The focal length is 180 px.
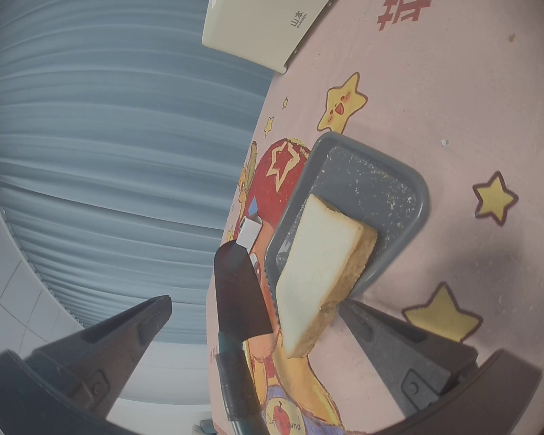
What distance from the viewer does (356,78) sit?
118 millimetres

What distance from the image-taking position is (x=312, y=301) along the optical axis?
10.6cm

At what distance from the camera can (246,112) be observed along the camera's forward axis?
778 millimetres

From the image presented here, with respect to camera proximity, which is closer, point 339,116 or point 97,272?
point 339,116

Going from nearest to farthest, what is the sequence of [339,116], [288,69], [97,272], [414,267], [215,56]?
[414,267]
[339,116]
[288,69]
[215,56]
[97,272]

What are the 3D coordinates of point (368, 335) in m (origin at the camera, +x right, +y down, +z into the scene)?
(0.046, 0.056, 0.070)

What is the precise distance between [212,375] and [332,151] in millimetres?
737

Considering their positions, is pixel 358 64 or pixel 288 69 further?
pixel 288 69

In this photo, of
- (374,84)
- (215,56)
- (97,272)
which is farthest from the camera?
(97,272)

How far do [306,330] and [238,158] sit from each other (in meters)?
0.92

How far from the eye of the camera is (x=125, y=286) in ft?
4.48

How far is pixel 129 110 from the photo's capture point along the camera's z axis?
607mm

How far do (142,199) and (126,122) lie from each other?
461 mm

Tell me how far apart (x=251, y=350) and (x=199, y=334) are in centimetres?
305.5

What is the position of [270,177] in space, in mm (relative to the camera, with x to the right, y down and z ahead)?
(-2, -60, 265)

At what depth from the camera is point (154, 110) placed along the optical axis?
0.65m

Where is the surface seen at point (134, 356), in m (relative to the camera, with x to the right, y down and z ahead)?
(-0.061, 0.065, 0.055)

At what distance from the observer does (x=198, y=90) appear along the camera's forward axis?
656 mm

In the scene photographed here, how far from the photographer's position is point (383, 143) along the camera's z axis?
98 millimetres

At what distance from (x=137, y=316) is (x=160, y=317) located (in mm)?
20

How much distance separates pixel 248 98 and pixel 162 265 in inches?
53.69

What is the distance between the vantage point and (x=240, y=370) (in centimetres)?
12.5

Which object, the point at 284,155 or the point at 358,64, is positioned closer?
the point at 358,64
